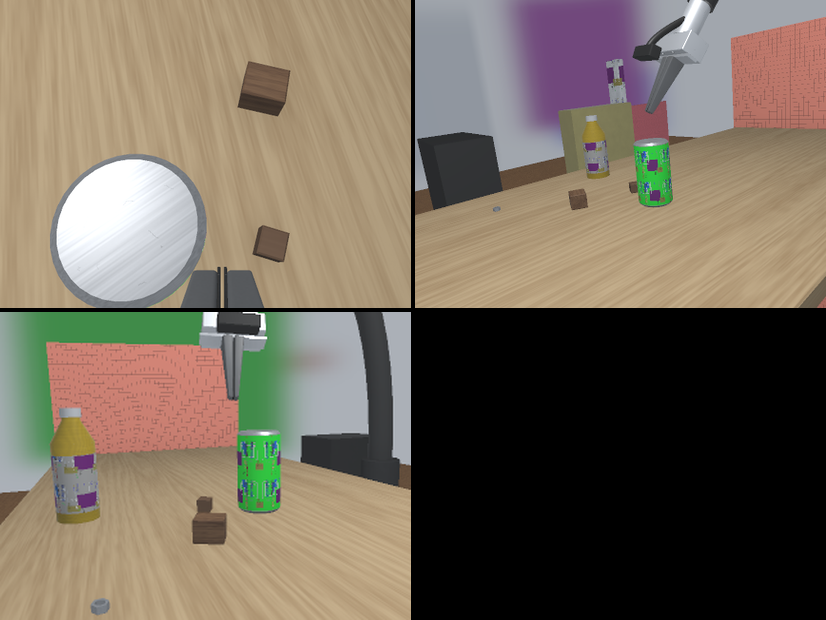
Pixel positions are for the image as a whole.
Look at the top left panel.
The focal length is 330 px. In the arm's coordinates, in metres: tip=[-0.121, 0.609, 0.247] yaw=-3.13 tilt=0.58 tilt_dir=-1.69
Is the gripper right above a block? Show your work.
Block: at (270, 243)
Going straight down, the gripper lands at: (202, 276)
Error right in the picture ≈ 0.048 m
Error up in the picture ≈ 0.022 m
Picture right, in the arm's axes = (cos(yaw), sin(yaw)) = (cos(-3.13), sin(-3.13)) = (-1.000, -0.012)
Picture up, in the arm's axes = (-sin(yaw), cos(yaw)) = (0.012, -1.000)
Move = error right × picture right + error up × picture up = 0.048 × (-1.000, -0.012) + 0.022 × (0.012, -1.000) = (-0.048, -0.023) m
New position = tip + move = (-0.121, 0.609) + (-0.048, -0.023) = (-0.169, 0.586) m
Distance to move = √((-0.048)² + (-0.023)²) = 0.053 m
Lined up (within 0.02 m)? 0.053 ≥ 0.02, so no
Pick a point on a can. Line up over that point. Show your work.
Can: at (128, 232)
Going straight down, the gripper lands at: (202, 276)
Error right in the picture ≈ -0.035 m
Error up in the picture ≈ 0.019 m
Picture right, in the arm's axes = (cos(yaw), sin(yaw)) = (cos(-3.13), sin(-3.13)) = (-1.000, -0.012)
Picture up, in the arm's axes = (-sin(yaw), cos(yaw)) = (0.012, -1.000)
Move = error right × picture right + error up × picture up = -0.035 × (-1.000, -0.012) + 0.019 × (0.012, -1.000) = (0.035, -0.019) m
New position = tip + move = (-0.121, 0.609) + (0.035, -0.019) = (-0.086, 0.590) m
Distance to move = √(0.035² + (-0.019)²) = 0.040 m
Lined up already (within 0.02 m)? 0.040 ≥ 0.02, so no
